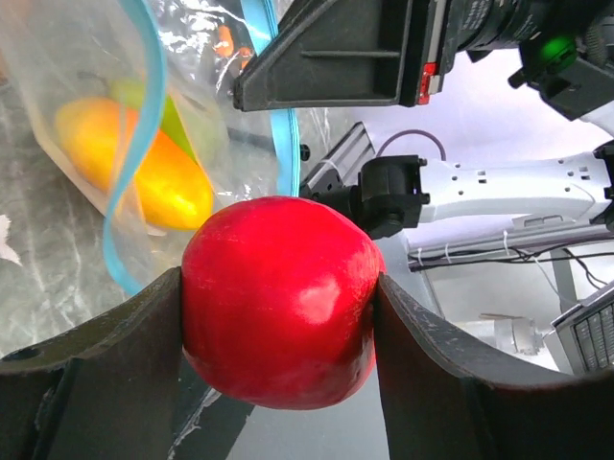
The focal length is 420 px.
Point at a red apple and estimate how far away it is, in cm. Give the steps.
Location: (281, 268)
Edge pixels: (268, 406), (289, 198)
Size in the image = sqrt((289 - 268)**2 + (406 - 198)**2) = 209 px
Physical size ~ 6.3 cm
Depth = focal length * physical size / size in the image = 420 * 6.3 / 209 = 12.7 cm
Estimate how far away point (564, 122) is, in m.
0.631
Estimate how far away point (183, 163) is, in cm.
28.4
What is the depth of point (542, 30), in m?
0.253
